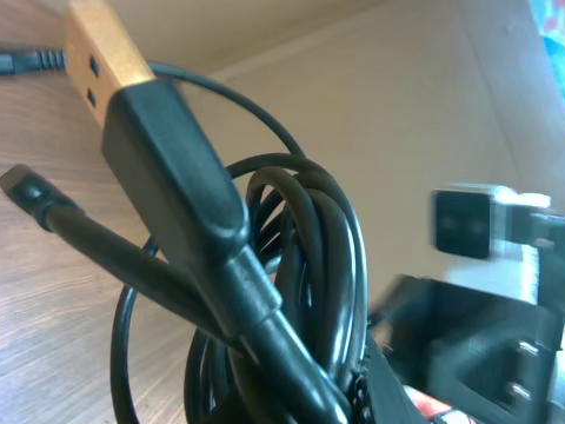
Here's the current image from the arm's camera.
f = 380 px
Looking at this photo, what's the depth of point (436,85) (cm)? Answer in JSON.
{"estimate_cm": 80.7}
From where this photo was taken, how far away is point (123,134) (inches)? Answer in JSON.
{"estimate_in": 2.8}
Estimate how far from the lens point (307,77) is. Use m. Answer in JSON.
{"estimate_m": 0.857}
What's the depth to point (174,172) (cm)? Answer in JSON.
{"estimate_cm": 6.7}
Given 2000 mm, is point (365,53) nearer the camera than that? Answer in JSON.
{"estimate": true}
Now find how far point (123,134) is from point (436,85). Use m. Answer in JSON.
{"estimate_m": 0.863}
